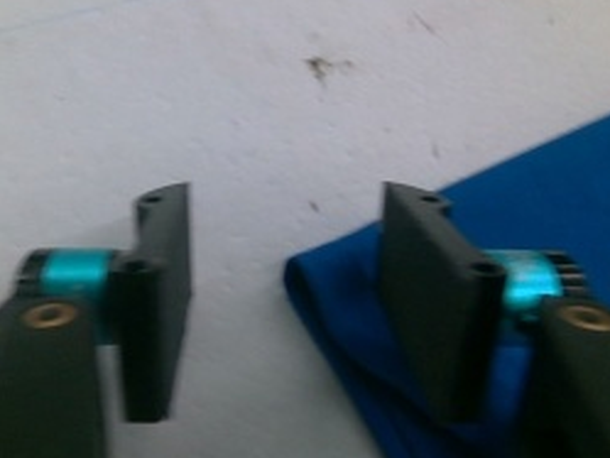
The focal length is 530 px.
### Quick one: how much further out is the spot at pixel (290, 402) than the spot at pixel (527, 312)? In cm, please. A rough figure will do. Leave out the unit.
2

### How far is the spot at pixel (554, 82) from me, looking through this camera? In cm, please. A rough figure will do. Leave out the unit.
17

### At what distance from the camera does the spot at pixel (503, 241) appear? In cm, please. A rough figure will do. Leave out the unit.
12

